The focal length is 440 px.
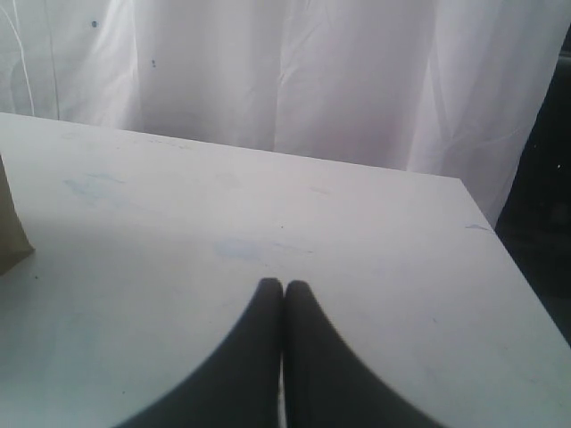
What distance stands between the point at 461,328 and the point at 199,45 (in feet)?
1.930

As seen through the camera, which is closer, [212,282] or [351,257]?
[212,282]

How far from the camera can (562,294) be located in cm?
172.4

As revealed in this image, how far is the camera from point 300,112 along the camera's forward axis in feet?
2.556

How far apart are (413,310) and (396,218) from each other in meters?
0.181

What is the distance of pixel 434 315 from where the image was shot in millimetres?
415

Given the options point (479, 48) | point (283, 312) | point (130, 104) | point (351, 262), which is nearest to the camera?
point (283, 312)

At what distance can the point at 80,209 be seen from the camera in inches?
19.71

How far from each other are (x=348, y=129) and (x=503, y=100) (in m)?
0.259

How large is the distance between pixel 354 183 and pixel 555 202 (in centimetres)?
164.8

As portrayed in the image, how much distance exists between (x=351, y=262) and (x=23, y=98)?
728 millimetres

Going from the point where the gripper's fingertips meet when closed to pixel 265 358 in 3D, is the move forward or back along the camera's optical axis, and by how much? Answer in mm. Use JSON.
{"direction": "back", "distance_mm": 42}

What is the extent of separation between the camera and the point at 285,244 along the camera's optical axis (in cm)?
49.0

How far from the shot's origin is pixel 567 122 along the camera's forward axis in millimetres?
1663

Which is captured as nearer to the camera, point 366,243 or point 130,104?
point 366,243

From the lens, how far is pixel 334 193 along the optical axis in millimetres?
622

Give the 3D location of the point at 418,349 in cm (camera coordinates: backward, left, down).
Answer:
(-37.3, -11.3, 13.0)

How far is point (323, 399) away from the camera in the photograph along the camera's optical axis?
66 millimetres

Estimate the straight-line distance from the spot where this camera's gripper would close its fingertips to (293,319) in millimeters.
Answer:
28

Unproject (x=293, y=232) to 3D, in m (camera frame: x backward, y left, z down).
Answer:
(-0.515, -0.011, 0.043)

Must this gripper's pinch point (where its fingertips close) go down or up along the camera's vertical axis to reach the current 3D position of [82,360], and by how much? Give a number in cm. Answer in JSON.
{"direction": "down", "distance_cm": 8.8}

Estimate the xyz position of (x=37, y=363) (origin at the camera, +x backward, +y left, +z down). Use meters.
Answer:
(-0.316, 0.176, 0.119)

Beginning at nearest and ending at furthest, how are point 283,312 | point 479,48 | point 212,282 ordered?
1. point 283,312
2. point 212,282
3. point 479,48

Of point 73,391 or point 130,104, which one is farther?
point 130,104

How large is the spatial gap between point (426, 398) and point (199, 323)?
186mm

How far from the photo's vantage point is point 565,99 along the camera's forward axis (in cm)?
157.6

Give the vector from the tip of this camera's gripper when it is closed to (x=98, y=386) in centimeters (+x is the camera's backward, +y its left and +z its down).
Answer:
(-18.6, 12.8, 10.0)
